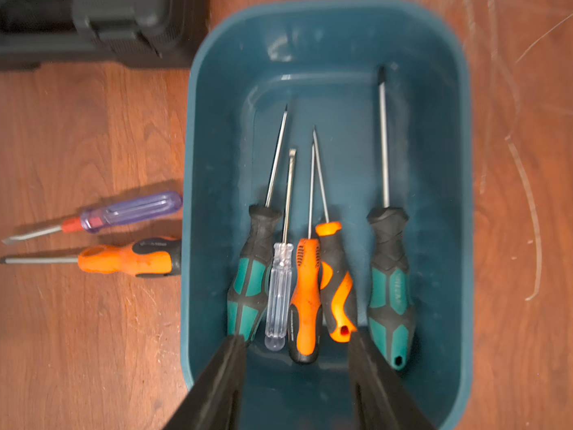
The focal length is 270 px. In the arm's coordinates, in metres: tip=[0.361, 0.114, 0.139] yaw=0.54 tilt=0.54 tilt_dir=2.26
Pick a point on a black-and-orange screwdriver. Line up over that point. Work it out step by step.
Black-and-orange screwdriver: pixel (337, 288)
Going straight down, the gripper lands at: (317, 281)
Error right in the picture ≈ 0.015 m
Error up in the picture ≈ -0.003 m
Picture right, in the arm's axes = (cos(yaw), sin(yaw)) = (cos(0.54), sin(0.54)) = (0.858, 0.514)
Picture up, in the arm's axes = (-sin(yaw), cos(yaw)) = (-0.514, 0.858)
Move = error right × picture right + error up × picture up = 0.015 × (0.858, 0.514) + (-0.003) × (-0.514, 0.858) = (0.014, 0.005) m
New position = tip + move = (0.361, 0.114) + (0.014, 0.005) = (0.375, 0.119) m
Length of the move = √(0.014² + 0.005²) = 0.015 m
Lined up already (within 0.02 m)? 0.015 < 0.02, so yes
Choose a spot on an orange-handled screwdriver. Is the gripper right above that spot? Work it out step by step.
Orange-handled screwdriver: pixel (148, 258)
Going straight down, the gripper lands at: (317, 281)
Error right in the picture ≈ -0.129 m
Error up in the picture ≈ 0.014 m
Picture right, in the arm's axes = (cos(yaw), sin(yaw)) = (cos(0.54), sin(0.54)) = (0.858, 0.514)
Picture up, in the arm's axes = (-sin(yaw), cos(yaw)) = (-0.514, 0.858)
Move = error right × picture right + error up × picture up = -0.129 × (0.858, 0.514) + 0.014 × (-0.514, 0.858) = (-0.118, -0.054) m
New position = tip + move = (0.361, 0.114) + (-0.118, -0.054) = (0.243, 0.060) m
Length of the move = √((-0.118)² + (-0.054)²) = 0.130 m
Lined up (within 0.02 m)? 0.130 ≥ 0.02, so no
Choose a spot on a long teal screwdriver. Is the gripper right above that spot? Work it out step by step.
Long teal screwdriver: pixel (391, 309)
Going straight down, the gripper lands at: (317, 281)
Error right in the picture ≈ 0.051 m
Error up in the picture ≈ -0.013 m
Picture right, in the arm's axes = (cos(yaw), sin(yaw)) = (cos(0.54), sin(0.54)) = (0.858, 0.514)
Picture up, in the arm's axes = (-sin(yaw), cos(yaw)) = (-0.514, 0.858)
Move = error right × picture right + error up × picture up = 0.051 × (0.858, 0.514) + (-0.013) × (-0.514, 0.858) = (0.050, 0.015) m
New position = tip + move = (0.361, 0.114) + (0.050, 0.015) = (0.411, 0.129) m
Length of the move = √(0.050² + 0.015²) = 0.052 m
Lined up (within 0.02 m)? 0.052 ≥ 0.02, so no
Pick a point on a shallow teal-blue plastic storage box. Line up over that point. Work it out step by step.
Shallow teal-blue plastic storage box: pixel (302, 53)
Going straight down, the gripper lands at: (317, 281)
Error right in the picture ≈ -0.011 m
Error up in the picture ≈ 0.157 m
Picture right, in the arm's axes = (cos(yaw), sin(yaw)) = (cos(0.54), sin(0.54)) = (0.858, 0.514)
Picture up, in the arm's axes = (-sin(yaw), cos(yaw)) = (-0.514, 0.858)
Move = error right × picture right + error up × picture up = -0.011 × (0.858, 0.514) + 0.157 × (-0.514, 0.858) = (-0.090, 0.129) m
New position = tip + move = (0.361, 0.114) + (-0.090, 0.129) = (0.271, 0.243) m
Length of the move = √((-0.090)² + 0.129²) = 0.157 m
Lined up already (within 0.02 m)? 0.157 ≥ 0.02, so no
